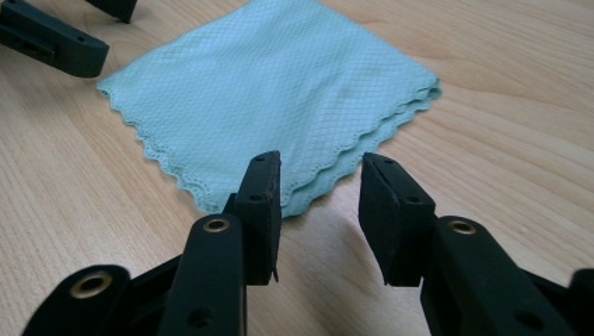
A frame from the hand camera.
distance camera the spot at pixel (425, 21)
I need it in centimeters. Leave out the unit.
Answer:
19.0
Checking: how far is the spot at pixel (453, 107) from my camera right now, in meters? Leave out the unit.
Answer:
0.150
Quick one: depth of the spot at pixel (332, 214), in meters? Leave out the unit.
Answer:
0.120
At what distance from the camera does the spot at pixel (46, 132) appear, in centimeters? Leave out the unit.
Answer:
14.9
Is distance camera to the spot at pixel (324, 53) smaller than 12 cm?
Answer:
no
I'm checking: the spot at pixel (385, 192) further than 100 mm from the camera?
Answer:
no
